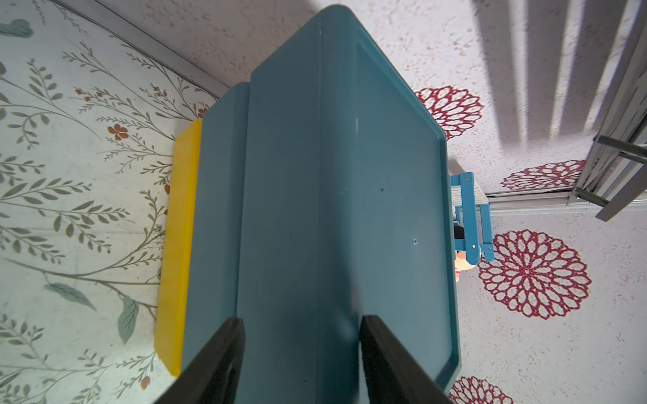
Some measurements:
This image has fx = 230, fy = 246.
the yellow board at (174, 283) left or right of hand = left
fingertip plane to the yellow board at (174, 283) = 0.07 meters
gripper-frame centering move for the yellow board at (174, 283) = 0.11 meters to the left, 0.05 meters down
